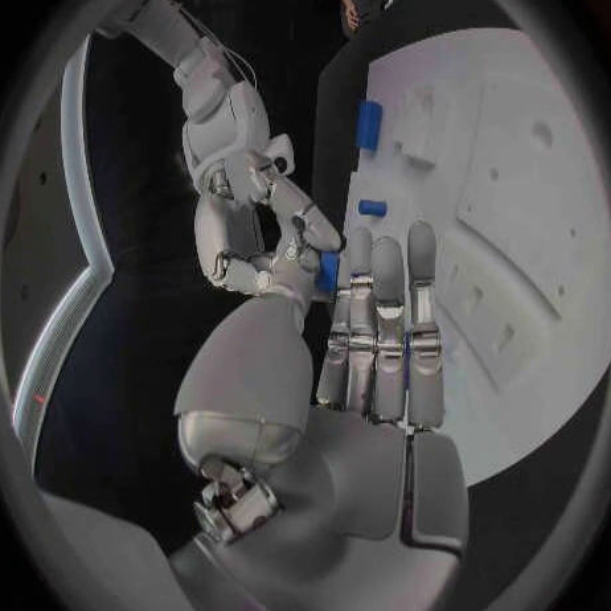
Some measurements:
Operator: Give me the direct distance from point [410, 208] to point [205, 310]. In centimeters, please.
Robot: 110.3 cm
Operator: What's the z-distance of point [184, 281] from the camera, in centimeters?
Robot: 112.6 cm
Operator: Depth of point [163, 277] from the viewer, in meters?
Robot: 1.145 m
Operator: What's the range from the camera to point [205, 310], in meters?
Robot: 1.001 m
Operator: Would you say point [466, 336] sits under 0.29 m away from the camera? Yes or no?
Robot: yes
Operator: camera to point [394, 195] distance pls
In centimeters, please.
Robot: 19.0 cm
